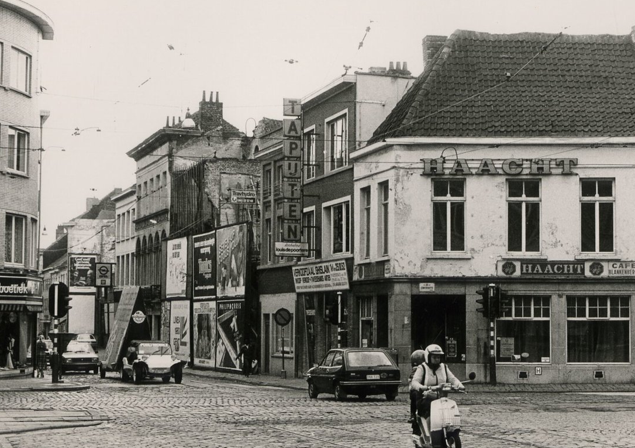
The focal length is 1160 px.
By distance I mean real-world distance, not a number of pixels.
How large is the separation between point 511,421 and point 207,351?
122 ft

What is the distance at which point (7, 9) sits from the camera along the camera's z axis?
42.4m

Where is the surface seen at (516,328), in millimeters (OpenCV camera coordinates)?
(6390, 3379, 37139)

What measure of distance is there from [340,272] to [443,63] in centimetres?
824

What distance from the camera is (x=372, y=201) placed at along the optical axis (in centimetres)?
3982

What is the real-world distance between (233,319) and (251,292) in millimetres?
1782

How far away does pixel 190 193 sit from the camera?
69.2 meters

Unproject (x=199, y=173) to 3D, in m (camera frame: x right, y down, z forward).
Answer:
(-6.86, -2.91, 67.61)

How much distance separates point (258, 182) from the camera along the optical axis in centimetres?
6904

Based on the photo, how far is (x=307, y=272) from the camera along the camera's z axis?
147ft

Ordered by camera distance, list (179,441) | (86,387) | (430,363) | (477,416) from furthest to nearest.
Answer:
(86,387), (477,416), (179,441), (430,363)

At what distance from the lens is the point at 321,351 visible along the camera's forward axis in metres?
45.1

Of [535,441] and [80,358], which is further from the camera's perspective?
[80,358]

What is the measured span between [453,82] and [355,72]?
446cm

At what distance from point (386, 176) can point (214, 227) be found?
24619 mm

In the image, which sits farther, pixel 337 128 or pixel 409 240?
pixel 337 128

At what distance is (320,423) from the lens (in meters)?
21.5

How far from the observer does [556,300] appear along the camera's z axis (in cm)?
3708

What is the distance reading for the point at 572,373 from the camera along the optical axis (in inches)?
1448

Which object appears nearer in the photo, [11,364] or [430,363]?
[430,363]

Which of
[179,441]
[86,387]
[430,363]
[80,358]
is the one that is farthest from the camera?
[80,358]

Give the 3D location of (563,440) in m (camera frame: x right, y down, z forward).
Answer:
(3.78, 3.32, 17.72)

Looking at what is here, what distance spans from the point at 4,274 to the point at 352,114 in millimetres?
13741
